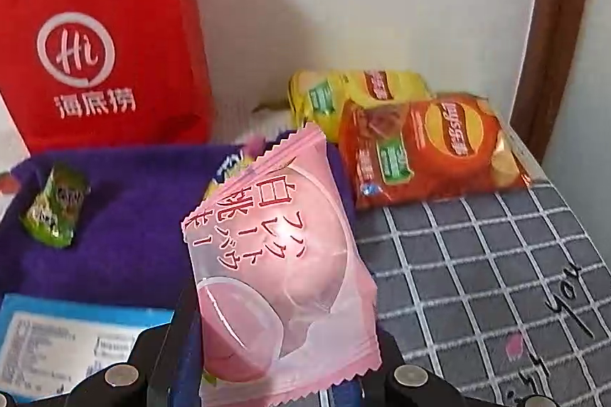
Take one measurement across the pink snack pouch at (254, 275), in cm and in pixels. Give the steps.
True size ≈ 3.8 cm
Opposite edges: (197, 295), (354, 243)
Size in the image = √((354 - 197)² + (295 - 243)²) = 165 px
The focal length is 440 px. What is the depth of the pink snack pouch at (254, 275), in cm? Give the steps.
Depth = focal length · true size / size in the image = 440 · 3.8 / 165 = 10.1 cm
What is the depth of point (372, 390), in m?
0.08
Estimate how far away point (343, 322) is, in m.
0.09
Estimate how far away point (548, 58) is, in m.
0.52
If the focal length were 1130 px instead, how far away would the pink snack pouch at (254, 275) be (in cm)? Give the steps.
Depth = focal length · true size / size in the image = 1130 · 3.8 / 165 = 26.0 cm
